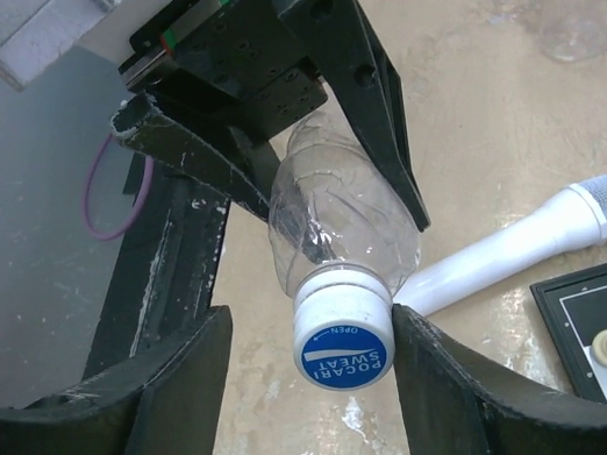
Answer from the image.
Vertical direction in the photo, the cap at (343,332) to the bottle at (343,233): up.
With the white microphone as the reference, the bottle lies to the left in the picture.
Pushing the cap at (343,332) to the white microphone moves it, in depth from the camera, farther
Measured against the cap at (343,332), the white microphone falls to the right in the image.
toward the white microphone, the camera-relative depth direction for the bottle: farther
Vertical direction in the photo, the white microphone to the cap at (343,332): down.
